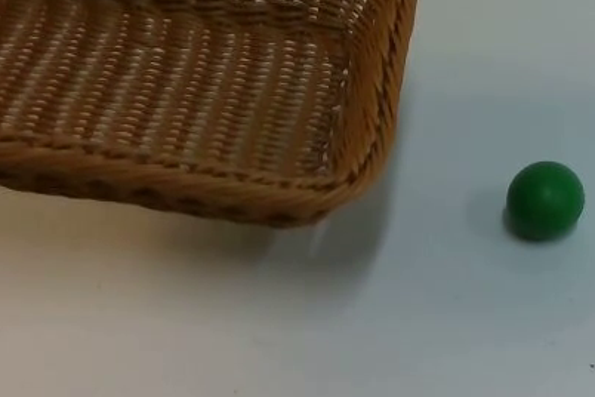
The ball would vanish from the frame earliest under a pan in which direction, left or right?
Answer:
Left
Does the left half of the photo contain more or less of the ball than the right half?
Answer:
Less
